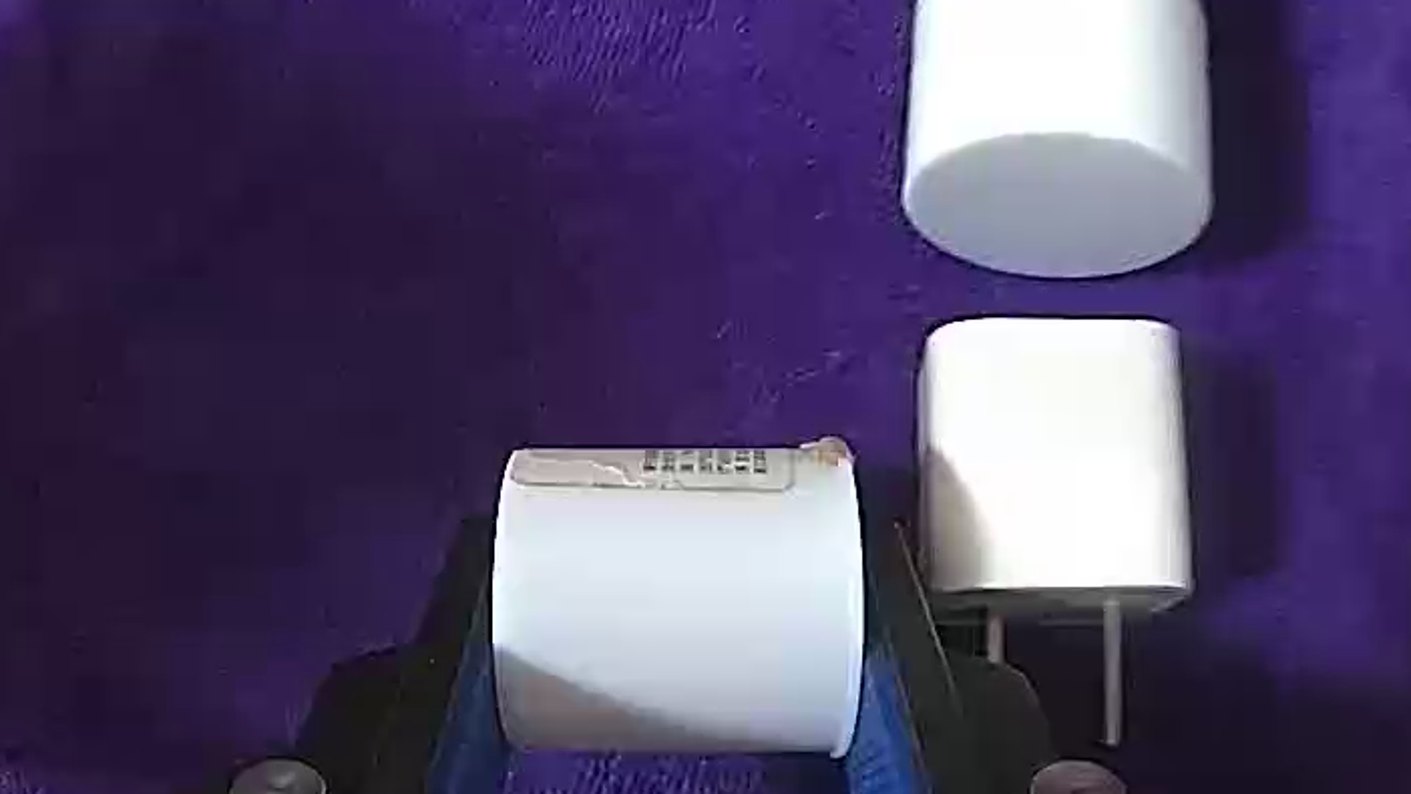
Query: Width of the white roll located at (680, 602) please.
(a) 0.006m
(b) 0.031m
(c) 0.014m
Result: (b)
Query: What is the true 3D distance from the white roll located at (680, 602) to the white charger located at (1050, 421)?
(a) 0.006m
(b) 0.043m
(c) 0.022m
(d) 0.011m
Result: (b)
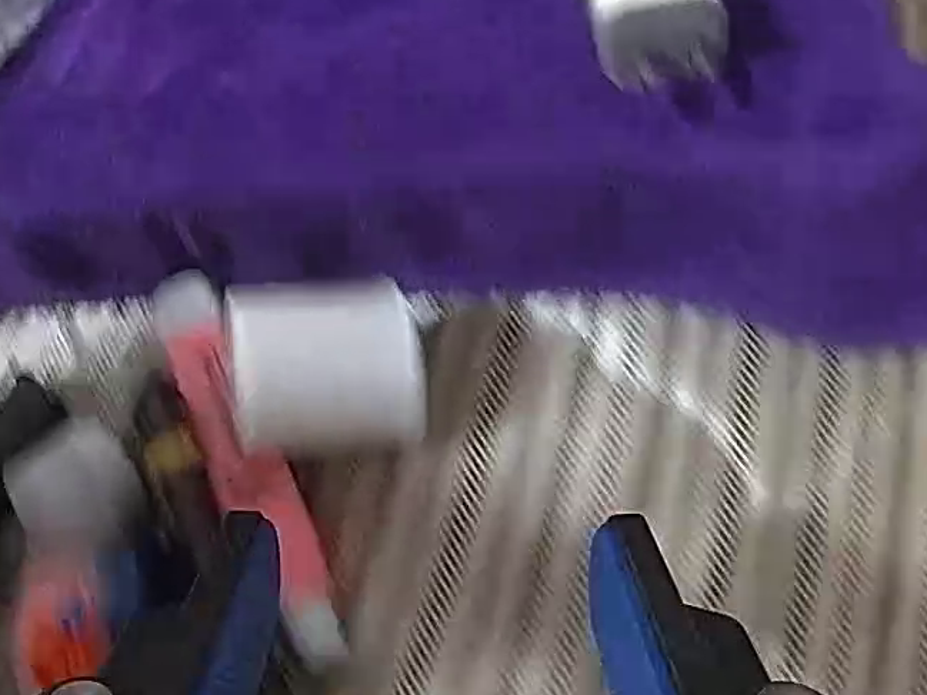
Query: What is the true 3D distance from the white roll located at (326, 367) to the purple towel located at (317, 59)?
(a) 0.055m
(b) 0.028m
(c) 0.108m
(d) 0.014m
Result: (c)
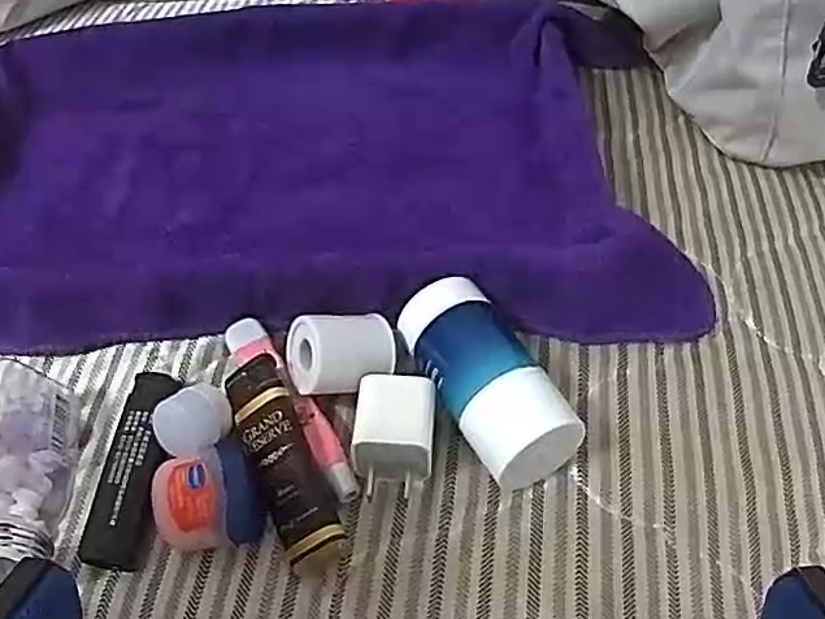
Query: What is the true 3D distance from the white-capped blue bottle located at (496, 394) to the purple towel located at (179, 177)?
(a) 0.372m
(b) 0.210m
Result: (b)
